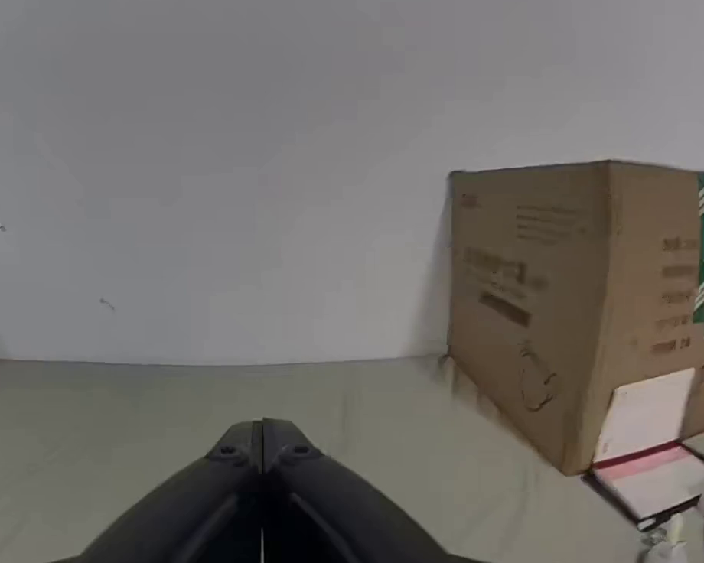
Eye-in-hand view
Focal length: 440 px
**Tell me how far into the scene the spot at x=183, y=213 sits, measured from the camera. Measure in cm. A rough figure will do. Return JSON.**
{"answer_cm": 102}

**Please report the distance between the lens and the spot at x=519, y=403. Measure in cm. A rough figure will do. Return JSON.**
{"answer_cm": 82}

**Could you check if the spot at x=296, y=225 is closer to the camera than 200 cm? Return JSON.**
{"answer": true}

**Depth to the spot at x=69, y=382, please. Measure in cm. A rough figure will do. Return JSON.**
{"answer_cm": 90}

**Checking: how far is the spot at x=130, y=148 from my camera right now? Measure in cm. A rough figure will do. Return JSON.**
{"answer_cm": 96}

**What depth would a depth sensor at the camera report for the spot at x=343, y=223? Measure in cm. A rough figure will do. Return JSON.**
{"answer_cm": 111}

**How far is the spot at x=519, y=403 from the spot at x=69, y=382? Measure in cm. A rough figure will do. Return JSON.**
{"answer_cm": 103}

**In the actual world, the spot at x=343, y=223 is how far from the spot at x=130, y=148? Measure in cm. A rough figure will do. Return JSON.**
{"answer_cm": 59}

